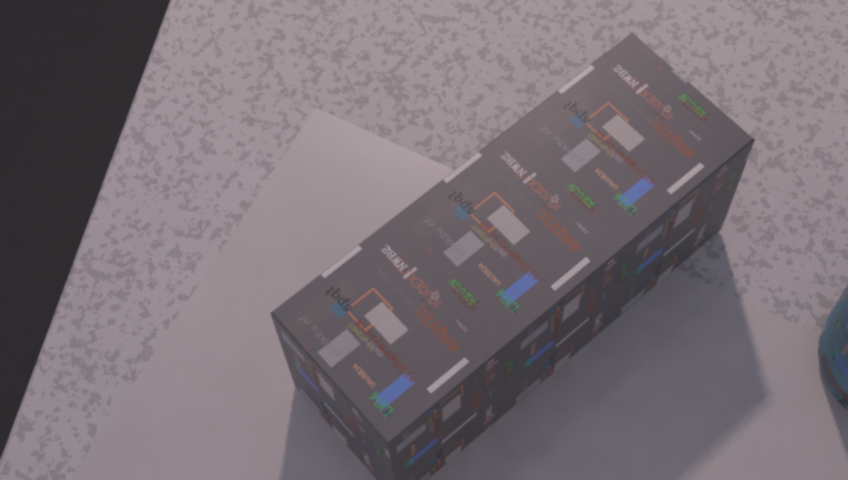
Work out how far pixel (66, 208) is from the box @ (512, 262). (Unit: mm)
From pixel (66, 208) to the box @ (512, 262) it is 946 millimeters.

Work out how far pixel (516, 349) is from pixel (564, 189). (Unit: mm)
From pixel (516, 349) to pixel (564, 189) it is 67 millimeters.

Work out how far pixel (610, 189) is from pixel (502, 232). (Unit: mm)
From pixel (610, 189) to pixel (502, 232) it is 46 millimeters.

Work out how far pixel (551, 79) is from pixel (718, 189). (Unit: mm)
From pixel (551, 79) to pixel (718, 189) it is 126 millimeters.

Which one is more in the foreground, the box @ (512, 262) or pixel (66, 208)?
Checking the box @ (512, 262) against pixel (66, 208), the one with less depth is the box @ (512, 262).

